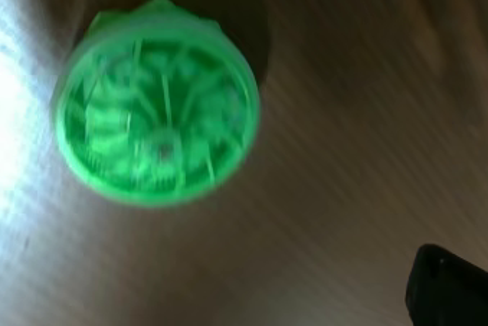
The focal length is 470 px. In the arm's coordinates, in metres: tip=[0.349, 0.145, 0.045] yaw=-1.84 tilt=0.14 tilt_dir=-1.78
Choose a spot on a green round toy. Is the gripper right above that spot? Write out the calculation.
Green round toy: at (154, 103)
Going straight down, the gripper lands at: (159, 181)
Gap right in the picture: about -0.001 m
Gap up in the picture: about 0.024 m
Picture right, in the arm's axes = (cos(yaw), sin(yaw)) = (cos(-1.84), sin(-1.84)) = (-0.266, -0.964)
Picture up, in the arm's axes = (-sin(yaw), cos(yaw)) = (0.964, -0.266)
Move = gap right * picture right + gap up * picture up = -0.001 * (-0.266, -0.964) + 0.024 * (0.964, -0.266) = (0.023, -0.005) m
Goal = tip + move = (0.349, 0.145) + (0.023, -0.005) = (0.372, 0.140) m
Distance to move = sqrt(0.023^2 + (-0.005)^2) = 0.024 m
Lined up (within 0.02 m)? 0.024 >= 0.02, so no
